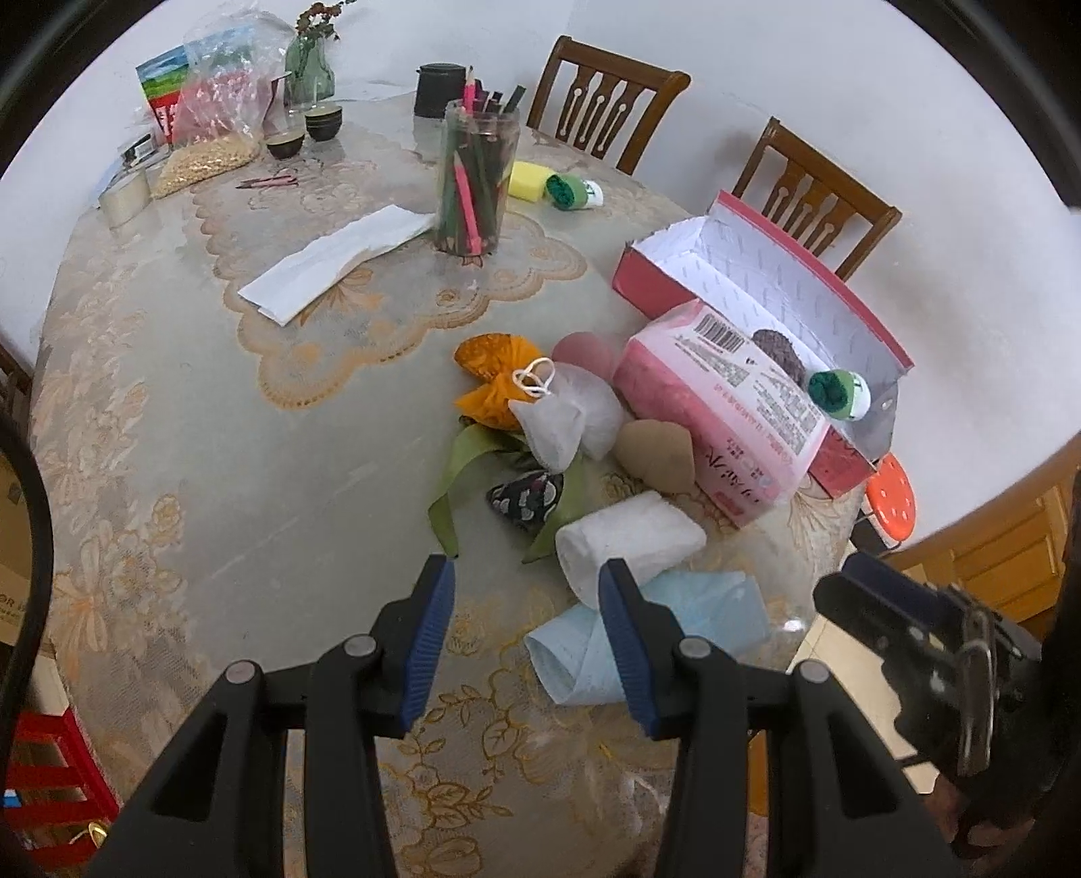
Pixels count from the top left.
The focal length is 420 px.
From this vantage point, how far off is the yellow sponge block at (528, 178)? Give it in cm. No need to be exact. It's about 39 cm away.
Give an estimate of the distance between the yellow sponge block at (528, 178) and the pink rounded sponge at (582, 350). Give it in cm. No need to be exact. Close to 29 cm.
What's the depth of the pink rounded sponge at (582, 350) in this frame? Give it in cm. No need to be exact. 25 cm.
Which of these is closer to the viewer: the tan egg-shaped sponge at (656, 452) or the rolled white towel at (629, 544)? The rolled white towel is in front.
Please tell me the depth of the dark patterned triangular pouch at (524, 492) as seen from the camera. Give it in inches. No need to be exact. Its depth is about 8 in.
